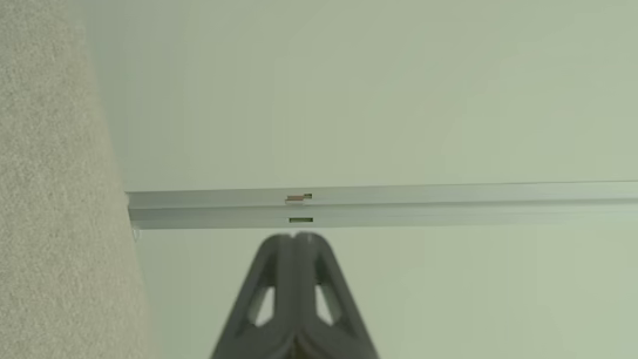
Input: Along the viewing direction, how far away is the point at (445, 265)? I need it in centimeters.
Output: The estimated depth of the point at (445, 265) from the camera is 85 cm.
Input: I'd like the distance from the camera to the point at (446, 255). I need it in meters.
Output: The z-distance from the camera to the point at (446, 255) is 0.84 m.
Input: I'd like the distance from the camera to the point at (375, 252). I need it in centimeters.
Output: The distance between the lens and the point at (375, 252) is 83 cm.
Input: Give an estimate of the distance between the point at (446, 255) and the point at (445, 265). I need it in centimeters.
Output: Straight-line distance, the point at (446, 255) to the point at (445, 265): 2 cm.
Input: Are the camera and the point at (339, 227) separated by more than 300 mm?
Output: Yes
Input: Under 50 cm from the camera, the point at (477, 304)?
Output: No
